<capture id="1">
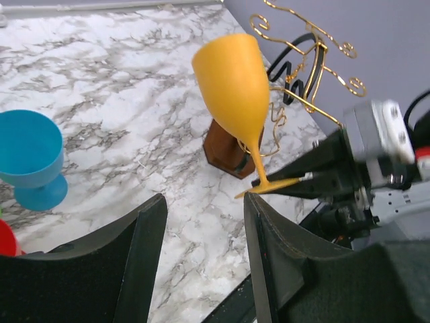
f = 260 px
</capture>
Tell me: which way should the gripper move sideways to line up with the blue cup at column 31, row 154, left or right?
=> left
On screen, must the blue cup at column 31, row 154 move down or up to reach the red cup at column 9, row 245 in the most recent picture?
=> down
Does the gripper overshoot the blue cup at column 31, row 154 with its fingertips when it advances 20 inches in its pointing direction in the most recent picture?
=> Yes.
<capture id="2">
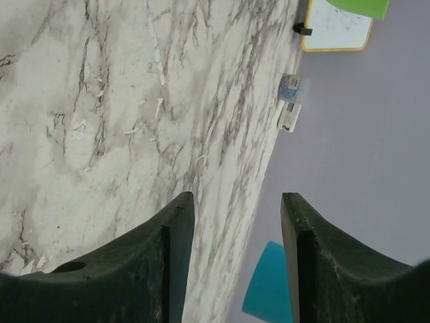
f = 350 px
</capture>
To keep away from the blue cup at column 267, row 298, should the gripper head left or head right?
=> left
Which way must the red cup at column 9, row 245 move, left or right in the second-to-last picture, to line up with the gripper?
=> right
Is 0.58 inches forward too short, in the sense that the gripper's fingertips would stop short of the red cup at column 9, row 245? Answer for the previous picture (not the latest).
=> Yes.
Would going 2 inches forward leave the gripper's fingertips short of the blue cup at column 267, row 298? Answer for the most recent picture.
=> No.
